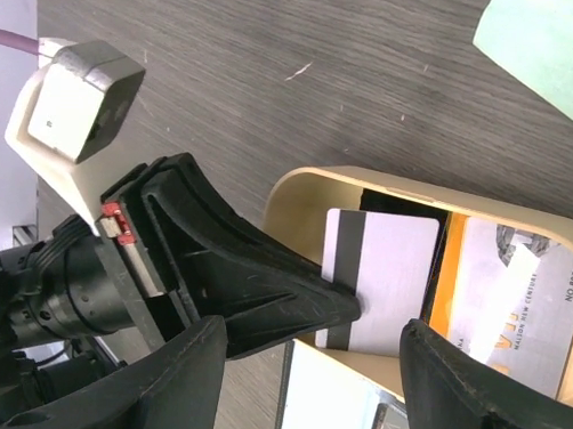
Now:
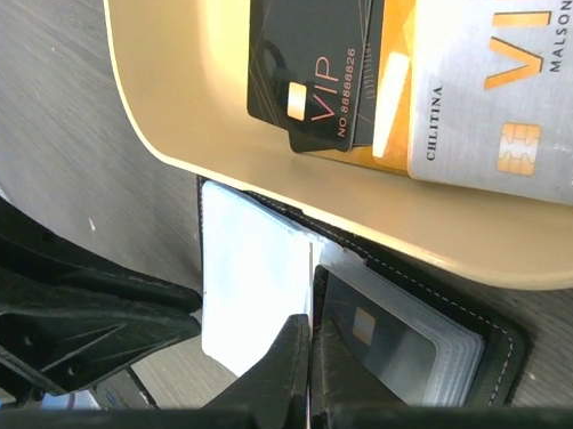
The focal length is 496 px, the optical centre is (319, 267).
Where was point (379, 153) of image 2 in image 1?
hidden
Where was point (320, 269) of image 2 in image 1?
[381, 405]
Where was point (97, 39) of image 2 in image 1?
hidden
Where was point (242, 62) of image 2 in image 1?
hidden
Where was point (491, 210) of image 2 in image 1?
hidden
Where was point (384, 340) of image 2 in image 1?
out of view
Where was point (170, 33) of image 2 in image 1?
hidden
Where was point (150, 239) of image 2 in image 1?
hidden
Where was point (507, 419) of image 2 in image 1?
on the gripper
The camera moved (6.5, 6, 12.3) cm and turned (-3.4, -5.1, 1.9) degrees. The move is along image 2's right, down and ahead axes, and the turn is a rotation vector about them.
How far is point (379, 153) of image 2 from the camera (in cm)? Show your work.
Same point in image 1: hidden, so can't triangulate
Depth ≈ 13.8 cm
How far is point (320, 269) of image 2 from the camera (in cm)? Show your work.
Same point in image 1: (381, 405)
Lens distortion: small
Corrected for the turn = (381, 405) rotated by (3.4, 5.1, -1.9) degrees = (429, 373)
Shift in x = 429 - 320 = 109 px
Pixels from centre = 429 - 319 = 110 px
Depth = (focal length * move right - pixels from centre * move ahead) / shift = (496 * 6.5 - 110 * 12.3) / 109 = (3224 - 1353) / 109 = 1871 / 109 = 17.2 cm
